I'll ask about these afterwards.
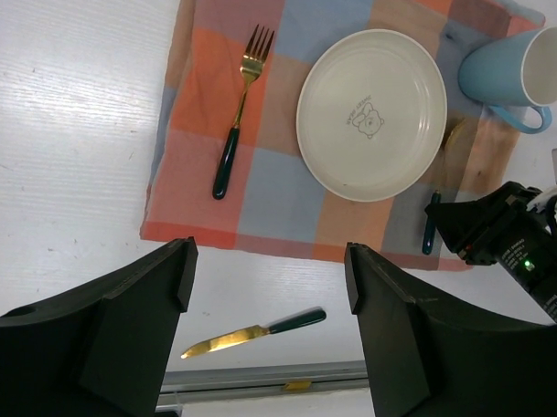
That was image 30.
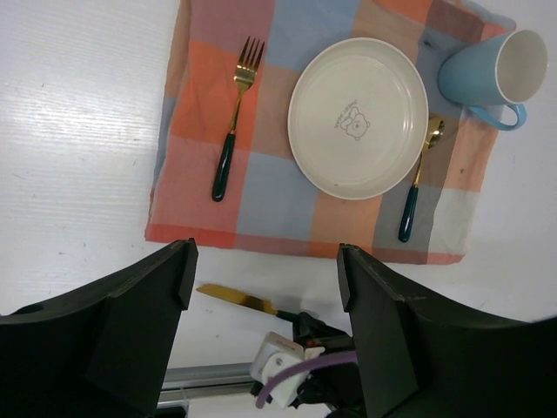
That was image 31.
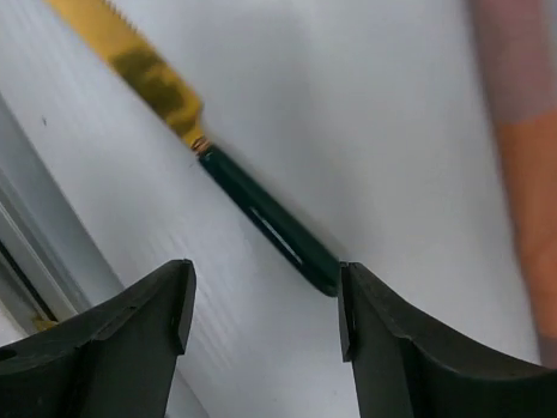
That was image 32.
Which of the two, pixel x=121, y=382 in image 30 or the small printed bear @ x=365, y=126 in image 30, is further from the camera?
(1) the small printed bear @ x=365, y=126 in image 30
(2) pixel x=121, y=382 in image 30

1

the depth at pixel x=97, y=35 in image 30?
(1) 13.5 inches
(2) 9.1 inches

1

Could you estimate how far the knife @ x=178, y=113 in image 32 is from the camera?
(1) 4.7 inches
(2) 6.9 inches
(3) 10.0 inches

2

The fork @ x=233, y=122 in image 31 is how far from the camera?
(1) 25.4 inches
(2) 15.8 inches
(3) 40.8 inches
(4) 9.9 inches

2

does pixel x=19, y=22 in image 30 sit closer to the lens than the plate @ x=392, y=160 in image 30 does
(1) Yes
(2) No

1

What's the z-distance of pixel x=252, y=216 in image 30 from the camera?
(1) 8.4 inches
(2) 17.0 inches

2

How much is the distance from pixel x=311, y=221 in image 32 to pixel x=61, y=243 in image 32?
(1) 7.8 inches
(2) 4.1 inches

2

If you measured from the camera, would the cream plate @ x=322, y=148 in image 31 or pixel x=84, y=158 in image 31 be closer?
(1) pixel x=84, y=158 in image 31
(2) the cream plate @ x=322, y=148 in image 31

1

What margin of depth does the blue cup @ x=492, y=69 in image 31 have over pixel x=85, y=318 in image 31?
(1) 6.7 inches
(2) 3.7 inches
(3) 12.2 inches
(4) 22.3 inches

3

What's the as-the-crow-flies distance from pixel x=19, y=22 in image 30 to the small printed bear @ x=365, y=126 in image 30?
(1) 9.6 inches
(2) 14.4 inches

2

